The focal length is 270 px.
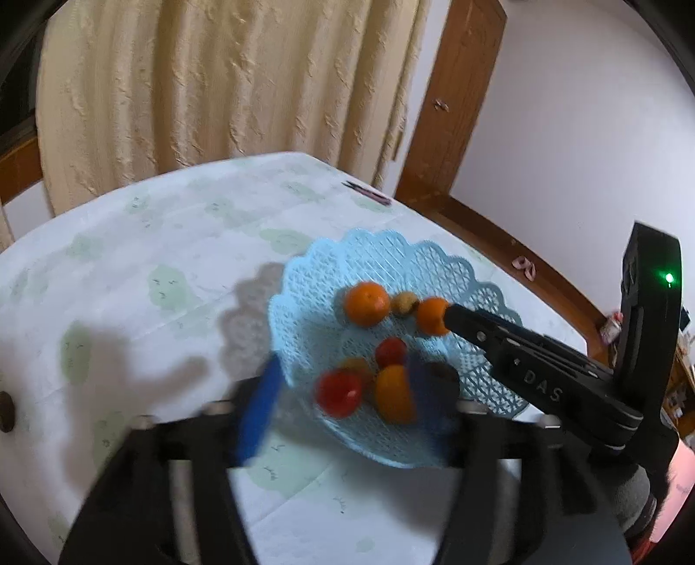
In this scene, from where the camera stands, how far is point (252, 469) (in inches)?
5.36

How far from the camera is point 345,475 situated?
0.15m

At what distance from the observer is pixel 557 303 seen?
1.79 m

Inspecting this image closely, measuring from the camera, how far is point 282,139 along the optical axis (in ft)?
2.42

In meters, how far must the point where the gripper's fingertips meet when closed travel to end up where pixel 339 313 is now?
0.11

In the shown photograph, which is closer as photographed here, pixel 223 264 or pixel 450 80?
pixel 223 264

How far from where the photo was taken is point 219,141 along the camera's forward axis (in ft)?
1.86

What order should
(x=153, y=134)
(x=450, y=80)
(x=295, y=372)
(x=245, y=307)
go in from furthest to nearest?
(x=450, y=80), (x=153, y=134), (x=245, y=307), (x=295, y=372)

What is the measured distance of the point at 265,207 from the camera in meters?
0.36

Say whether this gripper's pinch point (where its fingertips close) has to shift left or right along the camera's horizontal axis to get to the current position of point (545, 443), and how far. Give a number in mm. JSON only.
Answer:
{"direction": "right", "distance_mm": 61}

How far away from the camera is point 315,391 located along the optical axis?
147 mm

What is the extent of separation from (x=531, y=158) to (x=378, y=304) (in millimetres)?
2352

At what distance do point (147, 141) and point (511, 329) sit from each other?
2.576 feet

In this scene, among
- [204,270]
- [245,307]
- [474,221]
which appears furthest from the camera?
[474,221]

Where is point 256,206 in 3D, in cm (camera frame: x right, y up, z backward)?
(-12.7, 11.7, -36.0)

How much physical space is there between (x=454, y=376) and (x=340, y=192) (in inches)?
13.95

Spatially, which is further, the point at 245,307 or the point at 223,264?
the point at 223,264

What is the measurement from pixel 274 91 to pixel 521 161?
6.832 feet

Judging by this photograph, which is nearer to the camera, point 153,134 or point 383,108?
point 153,134

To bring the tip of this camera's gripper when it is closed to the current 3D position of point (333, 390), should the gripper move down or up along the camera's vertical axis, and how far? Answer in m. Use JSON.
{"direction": "down", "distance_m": 0.023}

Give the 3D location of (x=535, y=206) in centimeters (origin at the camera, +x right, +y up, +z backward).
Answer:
(164.7, 69.2, -178.9)

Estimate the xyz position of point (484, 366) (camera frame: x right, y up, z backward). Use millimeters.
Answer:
(125, -71, -209)

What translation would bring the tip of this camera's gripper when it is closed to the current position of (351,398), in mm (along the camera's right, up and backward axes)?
(4, -28, -12)

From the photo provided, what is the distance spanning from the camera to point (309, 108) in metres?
0.68

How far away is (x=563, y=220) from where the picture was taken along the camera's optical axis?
1.65 meters

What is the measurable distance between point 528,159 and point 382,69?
174.4 centimetres

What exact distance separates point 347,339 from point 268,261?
124 millimetres
